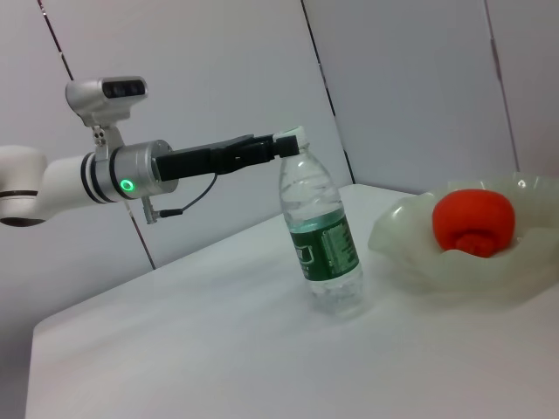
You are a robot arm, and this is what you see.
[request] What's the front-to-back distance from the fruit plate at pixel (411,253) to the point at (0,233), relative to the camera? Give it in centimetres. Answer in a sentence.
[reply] From the viewpoint, the point at (0,233) is farther than the fruit plate at pixel (411,253) by approximately 19.3 cm.
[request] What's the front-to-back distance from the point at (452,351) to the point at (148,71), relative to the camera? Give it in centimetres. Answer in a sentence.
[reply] From the viewpoint, the point at (148,71) is farther than the point at (452,351) by approximately 40.6 cm.
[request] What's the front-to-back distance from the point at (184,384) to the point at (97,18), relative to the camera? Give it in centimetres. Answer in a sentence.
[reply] From the viewpoint, the point at (97,18) is farther than the point at (184,384) by approximately 28.2 cm.
